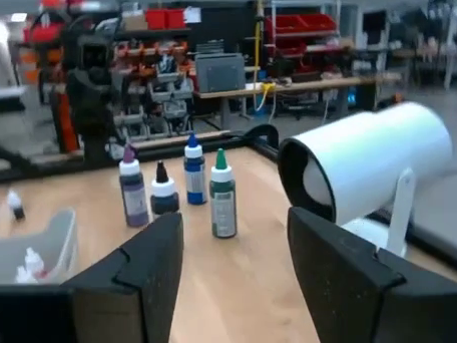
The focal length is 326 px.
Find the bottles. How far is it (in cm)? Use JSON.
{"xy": [223, 196], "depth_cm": 41.6}
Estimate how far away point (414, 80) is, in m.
4.335
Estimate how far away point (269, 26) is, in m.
3.334
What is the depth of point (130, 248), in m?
0.073
